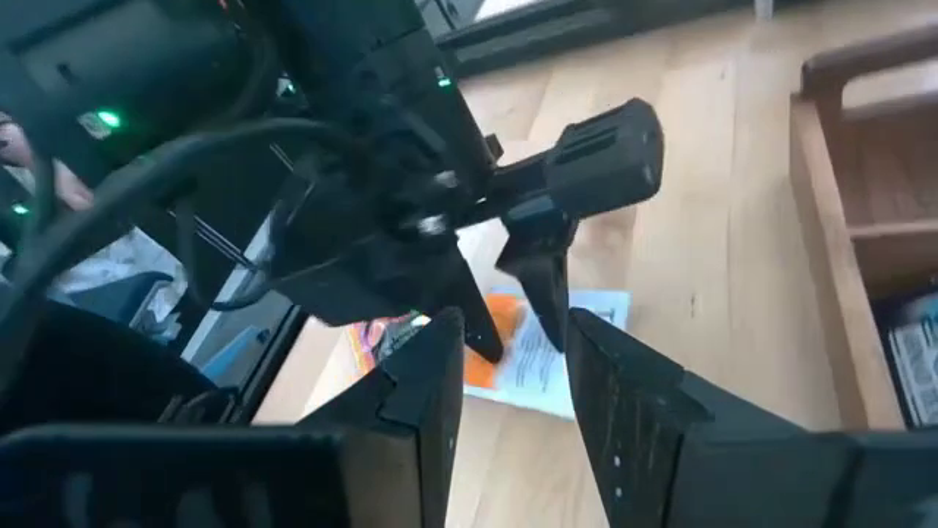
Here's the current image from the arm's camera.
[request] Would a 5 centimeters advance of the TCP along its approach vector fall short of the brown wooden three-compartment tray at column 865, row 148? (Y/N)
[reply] Y
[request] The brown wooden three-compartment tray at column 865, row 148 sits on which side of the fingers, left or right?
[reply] right
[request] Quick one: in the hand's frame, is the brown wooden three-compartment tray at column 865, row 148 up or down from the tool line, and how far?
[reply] 3.0 centimeters up
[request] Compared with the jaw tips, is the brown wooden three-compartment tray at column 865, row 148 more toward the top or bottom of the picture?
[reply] top
